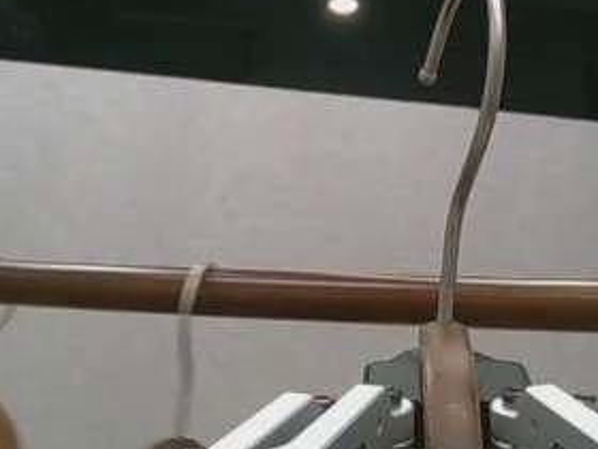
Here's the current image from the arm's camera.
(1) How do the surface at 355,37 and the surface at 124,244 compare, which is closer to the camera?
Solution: The surface at 124,244
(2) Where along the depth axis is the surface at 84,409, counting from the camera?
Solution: 99.2 centimetres
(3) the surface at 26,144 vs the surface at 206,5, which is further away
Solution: The surface at 206,5
